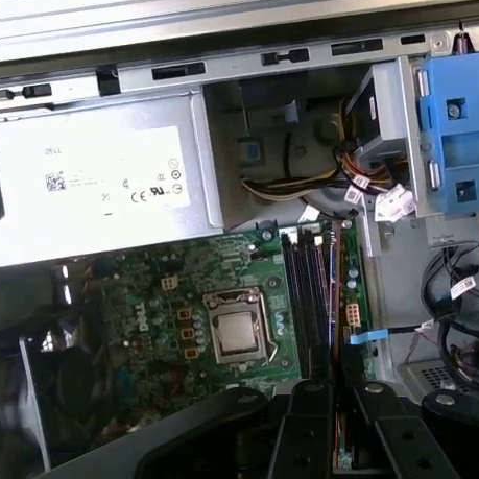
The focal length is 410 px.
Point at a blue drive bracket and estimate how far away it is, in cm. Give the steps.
Location: (464, 109)
Endpoints: (459, 55), (474, 212)
Span in the image = sqrt((474 - 459)**2 + (212 - 55)**2) = 158 px
Real span ~ 8.1 cm
Distance = focal length * real span / span in the image = 410 * 8.1 / 158 = 21.0 cm
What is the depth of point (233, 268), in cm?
37.1
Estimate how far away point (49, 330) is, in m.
0.253
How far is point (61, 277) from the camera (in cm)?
31.1
